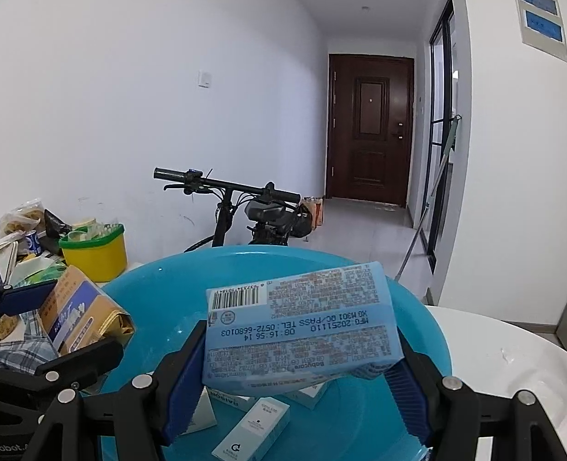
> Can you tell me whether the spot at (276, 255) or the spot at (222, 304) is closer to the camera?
spot at (222, 304)
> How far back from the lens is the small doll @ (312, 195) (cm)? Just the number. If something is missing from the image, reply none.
none
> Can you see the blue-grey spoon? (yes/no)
no
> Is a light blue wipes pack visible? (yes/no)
yes
